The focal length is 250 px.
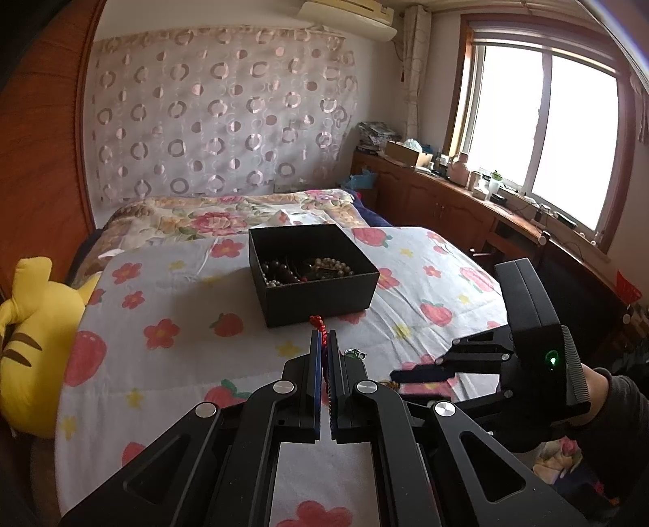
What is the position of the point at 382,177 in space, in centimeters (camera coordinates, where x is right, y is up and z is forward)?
(48.2, 81.2, 192.0)

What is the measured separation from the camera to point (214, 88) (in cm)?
136.5

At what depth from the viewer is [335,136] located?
2.00m

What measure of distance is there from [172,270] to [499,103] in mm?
2278

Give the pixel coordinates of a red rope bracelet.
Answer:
(319, 324)

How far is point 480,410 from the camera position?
126mm

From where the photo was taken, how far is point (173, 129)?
55.63 inches

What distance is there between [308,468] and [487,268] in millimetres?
1319

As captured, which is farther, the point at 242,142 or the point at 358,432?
the point at 242,142

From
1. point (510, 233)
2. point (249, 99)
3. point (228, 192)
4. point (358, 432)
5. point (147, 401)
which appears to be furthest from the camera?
point (228, 192)

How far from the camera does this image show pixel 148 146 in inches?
54.58

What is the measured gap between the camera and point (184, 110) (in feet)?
4.48

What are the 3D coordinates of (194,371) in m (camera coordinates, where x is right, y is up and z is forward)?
(-0.122, -0.090, 0.199)

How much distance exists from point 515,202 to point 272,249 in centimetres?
170.3

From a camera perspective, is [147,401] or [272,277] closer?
[147,401]

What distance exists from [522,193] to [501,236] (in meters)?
0.56

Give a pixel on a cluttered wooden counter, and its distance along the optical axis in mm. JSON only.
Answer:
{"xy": [467, 195], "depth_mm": 1277}

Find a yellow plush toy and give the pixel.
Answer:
[37,349]

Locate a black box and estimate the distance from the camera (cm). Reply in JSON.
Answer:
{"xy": [321, 284], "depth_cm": 24.7}

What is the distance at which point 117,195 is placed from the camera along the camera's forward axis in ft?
4.75

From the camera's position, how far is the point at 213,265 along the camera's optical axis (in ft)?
1.11
